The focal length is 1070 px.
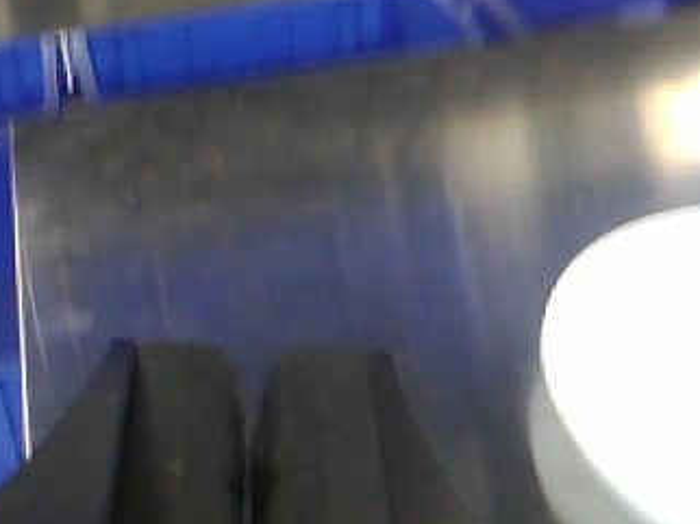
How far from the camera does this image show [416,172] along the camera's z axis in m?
0.524

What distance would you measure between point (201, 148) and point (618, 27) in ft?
0.842

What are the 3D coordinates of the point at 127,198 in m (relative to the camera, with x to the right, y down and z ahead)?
(-0.107, -0.030, 0.510)

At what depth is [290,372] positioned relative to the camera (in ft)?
0.367

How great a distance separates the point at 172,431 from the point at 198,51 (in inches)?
51.90

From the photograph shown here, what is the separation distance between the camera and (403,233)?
1.596 ft

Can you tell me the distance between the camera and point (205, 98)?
0.574 meters

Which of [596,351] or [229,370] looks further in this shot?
[596,351]

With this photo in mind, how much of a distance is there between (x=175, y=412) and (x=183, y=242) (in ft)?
1.254

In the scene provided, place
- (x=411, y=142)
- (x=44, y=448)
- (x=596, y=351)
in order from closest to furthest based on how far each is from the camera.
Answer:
(x=44, y=448) → (x=596, y=351) → (x=411, y=142)

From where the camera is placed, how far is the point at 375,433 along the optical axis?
0.104 metres

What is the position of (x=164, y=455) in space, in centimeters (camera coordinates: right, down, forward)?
(-1.7, 1.8, 10.0)

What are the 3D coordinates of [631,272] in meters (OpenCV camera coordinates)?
(0.110, 0.004, 0.447)

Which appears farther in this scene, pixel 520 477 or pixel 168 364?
pixel 520 477

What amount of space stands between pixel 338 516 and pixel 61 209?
0.435m

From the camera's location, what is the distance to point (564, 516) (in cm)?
37.0

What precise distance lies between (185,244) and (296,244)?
5.0 centimetres

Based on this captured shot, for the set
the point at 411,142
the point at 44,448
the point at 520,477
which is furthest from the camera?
the point at 411,142

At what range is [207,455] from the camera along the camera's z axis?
0.332 feet

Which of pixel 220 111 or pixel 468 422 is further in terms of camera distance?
pixel 220 111

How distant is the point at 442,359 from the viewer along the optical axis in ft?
1.397

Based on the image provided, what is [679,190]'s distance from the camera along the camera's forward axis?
51.4 centimetres

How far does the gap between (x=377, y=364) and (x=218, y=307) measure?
1.108 feet
